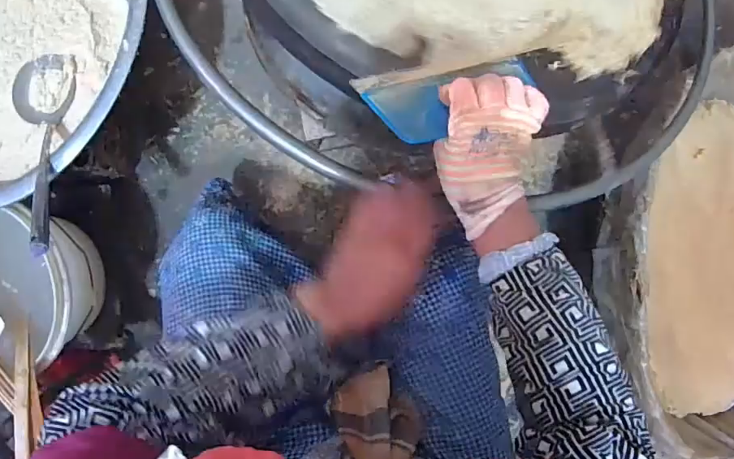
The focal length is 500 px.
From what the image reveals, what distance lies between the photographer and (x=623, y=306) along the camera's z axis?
63.9 cm

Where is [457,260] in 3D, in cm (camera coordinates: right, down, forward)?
(9.6, 3.3, 52.4)

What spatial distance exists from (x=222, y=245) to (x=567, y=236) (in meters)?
0.802

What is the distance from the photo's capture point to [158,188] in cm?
93.8

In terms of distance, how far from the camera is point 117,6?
663mm

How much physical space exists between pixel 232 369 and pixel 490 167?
25.8 centimetres

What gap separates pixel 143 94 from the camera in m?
0.929

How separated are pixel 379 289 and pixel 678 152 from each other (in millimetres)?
659

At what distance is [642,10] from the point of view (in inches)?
19.92

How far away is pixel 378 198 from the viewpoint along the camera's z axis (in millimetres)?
470

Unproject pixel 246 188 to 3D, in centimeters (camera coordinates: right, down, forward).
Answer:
(-23.7, -7.9, 96.3)

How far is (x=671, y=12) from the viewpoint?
1.679 feet

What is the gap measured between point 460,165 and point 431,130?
0.128 ft

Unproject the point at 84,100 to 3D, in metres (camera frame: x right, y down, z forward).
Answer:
(-0.414, -0.175, 0.628)

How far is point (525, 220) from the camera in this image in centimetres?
41.7

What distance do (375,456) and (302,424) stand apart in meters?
0.107

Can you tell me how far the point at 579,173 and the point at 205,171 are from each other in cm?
81.3

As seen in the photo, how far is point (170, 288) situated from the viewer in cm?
55.3
